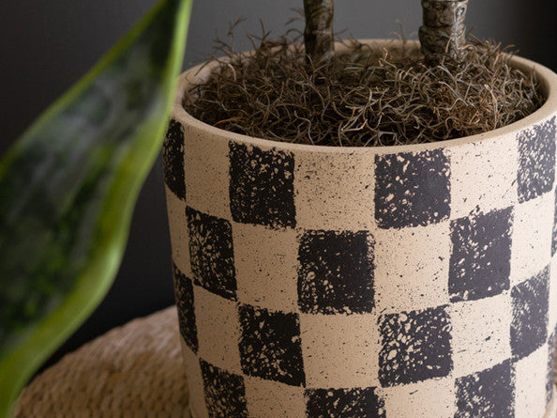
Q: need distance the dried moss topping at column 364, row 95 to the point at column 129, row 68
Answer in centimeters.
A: 35.1 centimetres
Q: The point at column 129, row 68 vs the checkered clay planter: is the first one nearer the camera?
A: yes
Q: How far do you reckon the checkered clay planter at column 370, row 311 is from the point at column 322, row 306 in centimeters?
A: 2.9 centimetres
